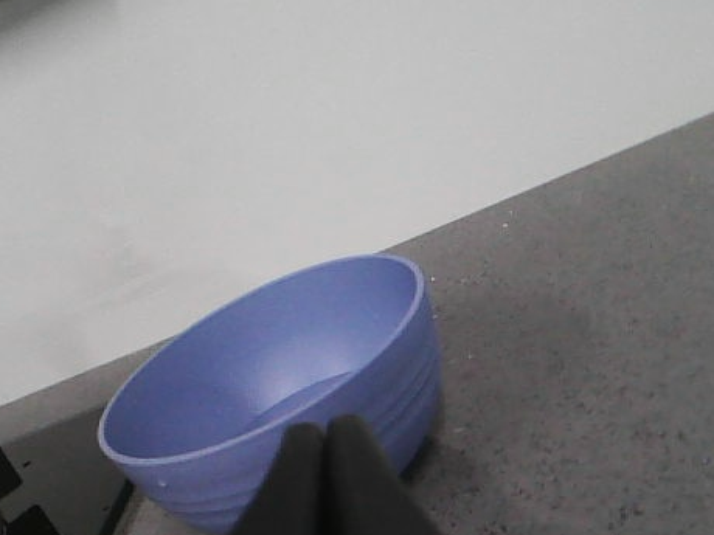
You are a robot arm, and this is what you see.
Relative to the camera, pixel 28,526 sits at a depth of 410 mm.
A string stretched from pixel 28,526 to pixel 332,479 would measure 381 mm.
The vector from pixel 703,448 to pixel 523,256 has a length of 215 mm.
Between pixel 402,304 and pixel 703,448, the one more in the foreground is pixel 703,448.
Pixel 332,479 is at a depth of 92 mm.
The distance between the camera and pixel 523,256 comes out to 468 mm.
